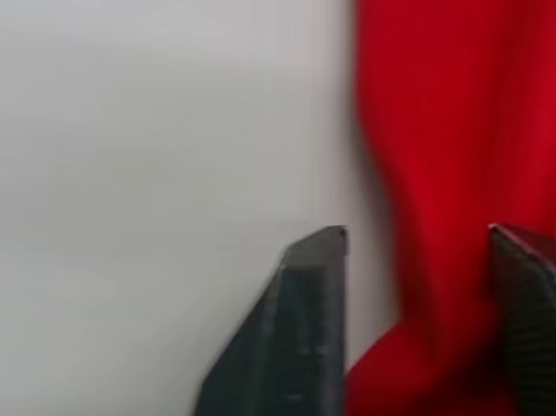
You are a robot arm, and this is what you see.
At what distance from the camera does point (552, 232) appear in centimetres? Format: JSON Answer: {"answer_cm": 10.1}
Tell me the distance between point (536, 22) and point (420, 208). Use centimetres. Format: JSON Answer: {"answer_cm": 5.8}
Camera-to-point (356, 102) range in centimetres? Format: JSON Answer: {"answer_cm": 11.8}
